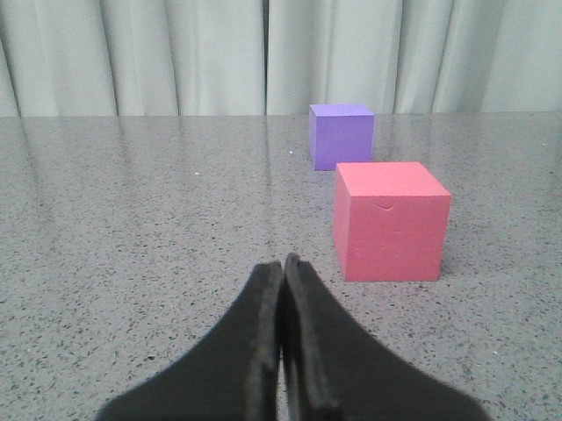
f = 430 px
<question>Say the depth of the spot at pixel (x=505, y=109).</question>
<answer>~73.2cm</answer>
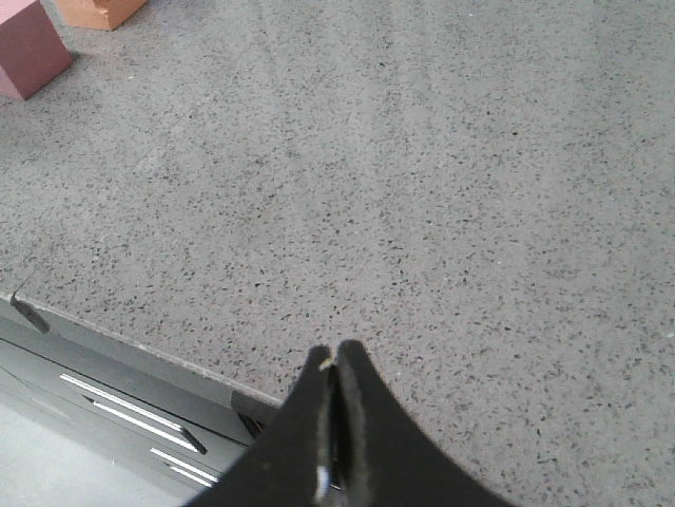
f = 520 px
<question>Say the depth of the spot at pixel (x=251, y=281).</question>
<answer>~28.9cm</answer>
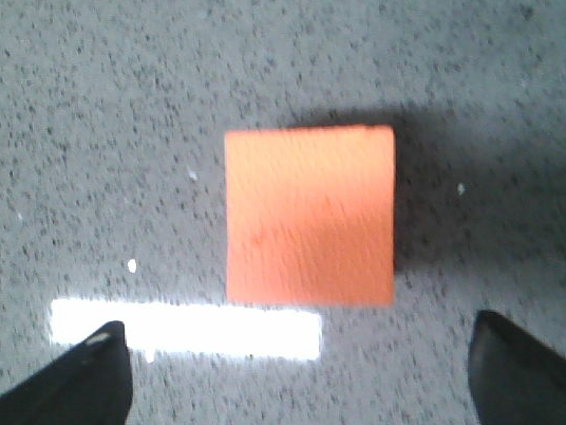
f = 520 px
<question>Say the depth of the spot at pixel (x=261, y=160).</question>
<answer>~18.5cm</answer>
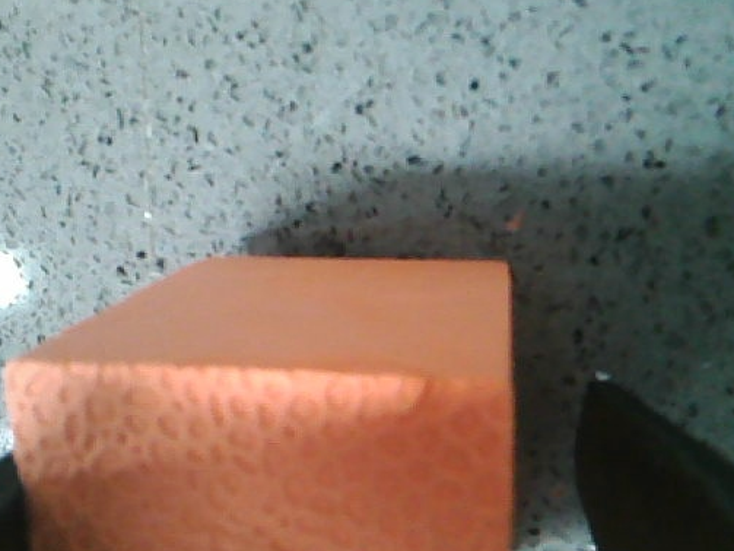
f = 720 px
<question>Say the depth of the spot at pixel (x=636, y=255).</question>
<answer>~12.7cm</answer>
